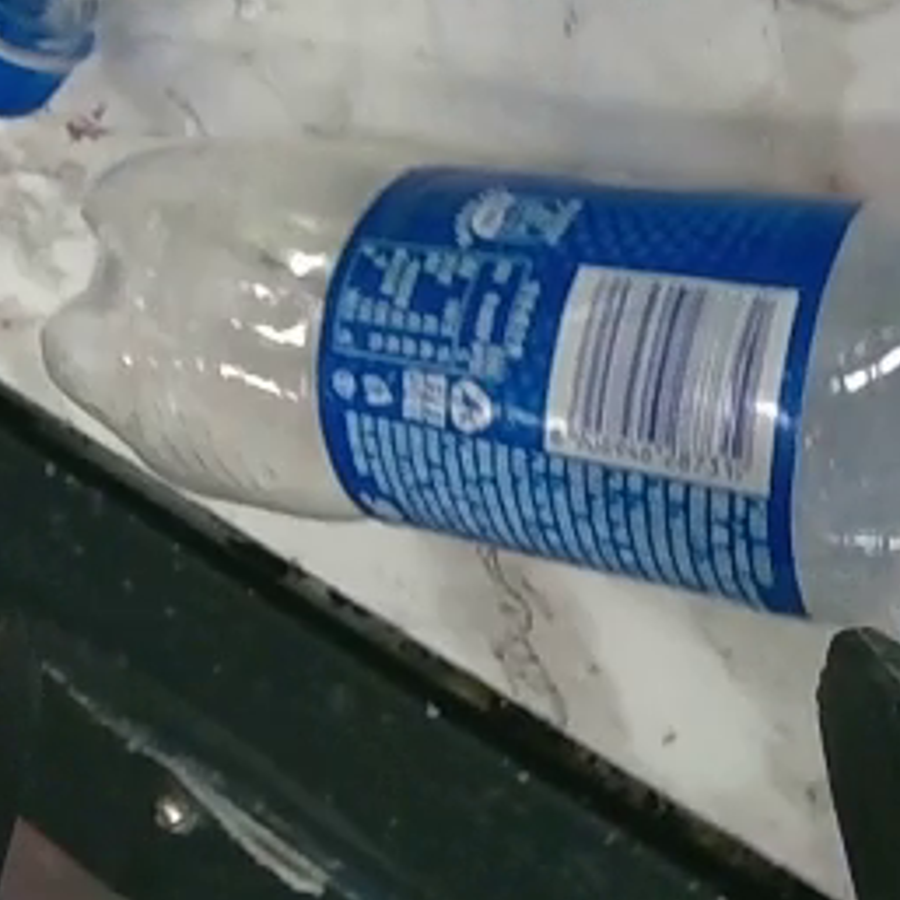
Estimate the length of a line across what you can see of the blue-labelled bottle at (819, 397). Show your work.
Actual span ≈ 5.2 cm
Edges: (802, 614), (835, 202)
Apparent span = √((835 - 802)² + (614 - 202)²) = 413 px
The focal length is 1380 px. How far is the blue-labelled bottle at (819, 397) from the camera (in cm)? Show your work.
Distance = focal length × actual span / apparent span = 1380 × 5.2 / 413 = 17.4 cm
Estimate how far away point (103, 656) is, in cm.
36.4
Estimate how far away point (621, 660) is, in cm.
26.4
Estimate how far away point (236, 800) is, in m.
0.348
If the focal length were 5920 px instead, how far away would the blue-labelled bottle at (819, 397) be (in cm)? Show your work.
Distance = focal length × actual span / apparent span = 5920 × 5.2 / 413 = 74.5 cm
